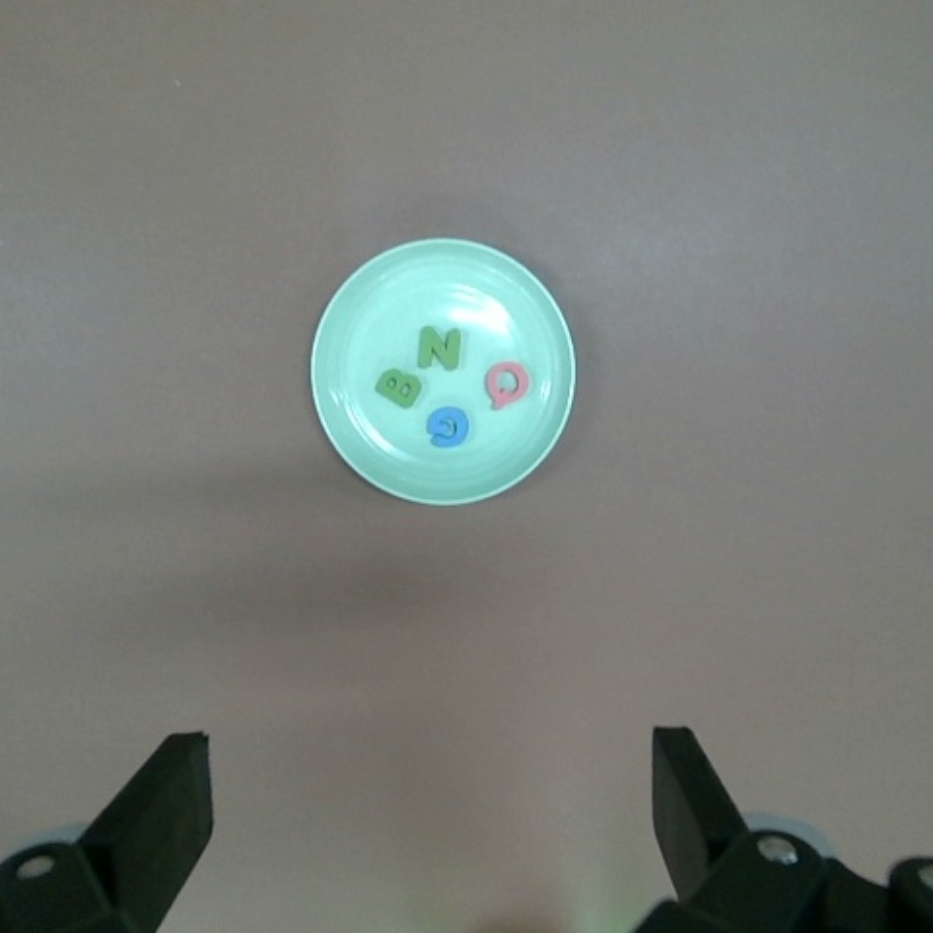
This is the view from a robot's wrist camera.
How far is the mint green plate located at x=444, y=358 beyond where the jaws currently end, along the gripper axis? -> 433 millimeters
up/down in my cam frame to face the mint green plate -> up
